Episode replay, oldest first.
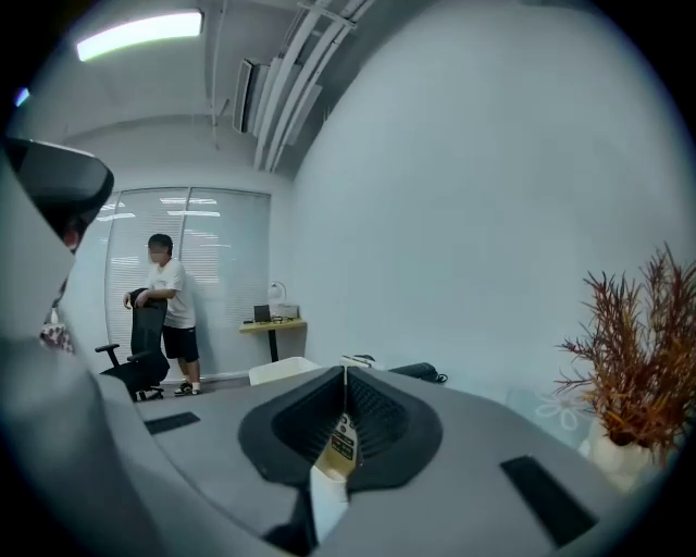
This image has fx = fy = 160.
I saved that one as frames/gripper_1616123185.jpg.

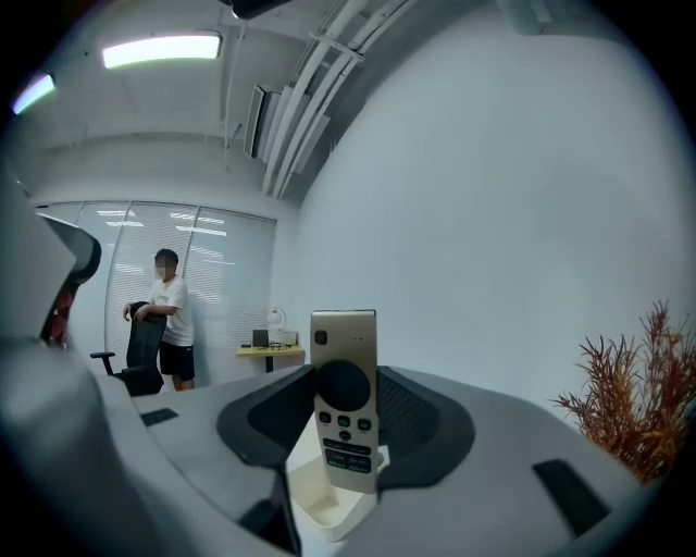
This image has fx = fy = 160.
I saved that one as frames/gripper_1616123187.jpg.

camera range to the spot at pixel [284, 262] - 2.076 m.
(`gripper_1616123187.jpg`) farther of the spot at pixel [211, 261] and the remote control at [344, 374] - The spot at pixel [211, 261].
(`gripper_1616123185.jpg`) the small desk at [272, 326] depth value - 1.408 m.
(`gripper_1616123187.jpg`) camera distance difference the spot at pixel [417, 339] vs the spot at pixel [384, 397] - 0.423 m.
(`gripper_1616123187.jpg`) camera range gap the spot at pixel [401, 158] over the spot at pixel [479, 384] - 0.304 m.
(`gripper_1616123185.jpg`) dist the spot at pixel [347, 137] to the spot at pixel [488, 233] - 1.087 m.
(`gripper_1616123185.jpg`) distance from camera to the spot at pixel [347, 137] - 0.888 m.
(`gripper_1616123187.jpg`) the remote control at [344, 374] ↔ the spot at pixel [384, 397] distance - 0.029 m.
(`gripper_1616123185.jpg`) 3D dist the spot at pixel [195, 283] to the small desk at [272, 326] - 1.113 m.
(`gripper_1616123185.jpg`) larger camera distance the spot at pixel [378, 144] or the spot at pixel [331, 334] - The spot at pixel [331, 334].
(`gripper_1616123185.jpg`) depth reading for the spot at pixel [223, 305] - 1.633 m.
